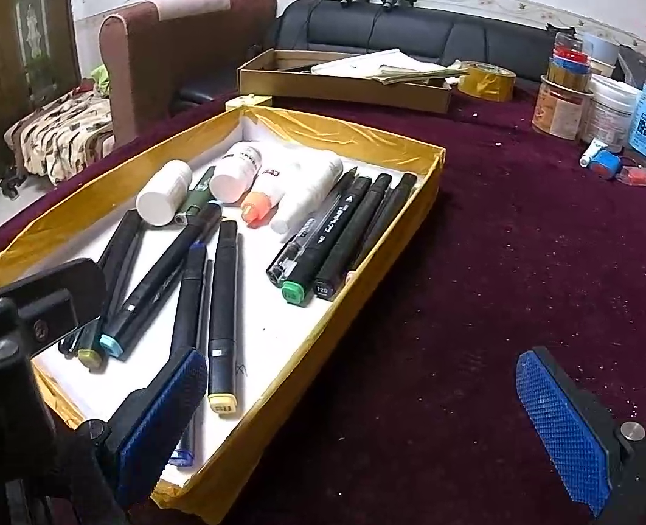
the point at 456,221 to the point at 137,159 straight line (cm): 27.4
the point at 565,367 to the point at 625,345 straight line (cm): 5.9
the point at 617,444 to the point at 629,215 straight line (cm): 37.1
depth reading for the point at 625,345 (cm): 18.5
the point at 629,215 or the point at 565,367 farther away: point at 629,215
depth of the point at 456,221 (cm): 28.8
